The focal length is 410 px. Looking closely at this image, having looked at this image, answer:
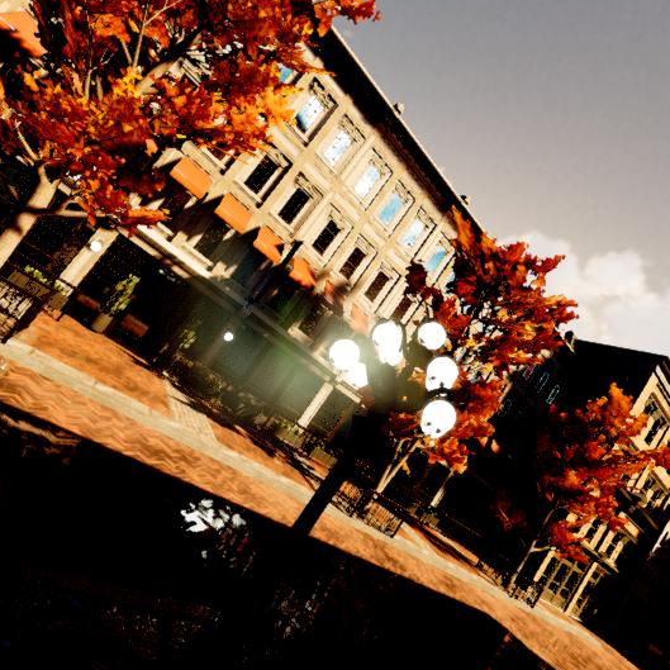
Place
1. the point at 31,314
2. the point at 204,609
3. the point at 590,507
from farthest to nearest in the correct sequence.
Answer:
the point at 590,507
the point at 31,314
the point at 204,609

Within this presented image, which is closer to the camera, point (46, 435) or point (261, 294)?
point (46, 435)

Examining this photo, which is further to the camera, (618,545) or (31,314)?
(618,545)

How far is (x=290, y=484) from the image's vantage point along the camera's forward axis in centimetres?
1103

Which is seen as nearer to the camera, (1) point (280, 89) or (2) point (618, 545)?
(1) point (280, 89)

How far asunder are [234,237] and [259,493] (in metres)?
9.81

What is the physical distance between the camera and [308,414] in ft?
58.7

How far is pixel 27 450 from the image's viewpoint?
5300 millimetres

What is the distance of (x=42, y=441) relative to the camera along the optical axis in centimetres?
571

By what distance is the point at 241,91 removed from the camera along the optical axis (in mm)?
8679

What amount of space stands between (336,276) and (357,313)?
1.84m

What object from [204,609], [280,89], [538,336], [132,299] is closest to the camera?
[204,609]

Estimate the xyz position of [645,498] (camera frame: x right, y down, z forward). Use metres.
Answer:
(18.73, 9.86, 23.05)

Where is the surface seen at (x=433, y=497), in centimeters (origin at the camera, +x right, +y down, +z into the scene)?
(559, 916, 2213)

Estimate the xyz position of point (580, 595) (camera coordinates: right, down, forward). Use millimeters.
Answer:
(15221, 16158, 23531)

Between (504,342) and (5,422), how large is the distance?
39.5 feet

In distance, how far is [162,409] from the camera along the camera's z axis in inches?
399

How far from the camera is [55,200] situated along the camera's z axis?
1311 centimetres

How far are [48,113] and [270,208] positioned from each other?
9.24 m

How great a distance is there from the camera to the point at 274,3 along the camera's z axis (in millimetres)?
7948

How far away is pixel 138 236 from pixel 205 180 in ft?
9.64

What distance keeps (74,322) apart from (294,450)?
8736 millimetres

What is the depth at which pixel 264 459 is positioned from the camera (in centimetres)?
1190
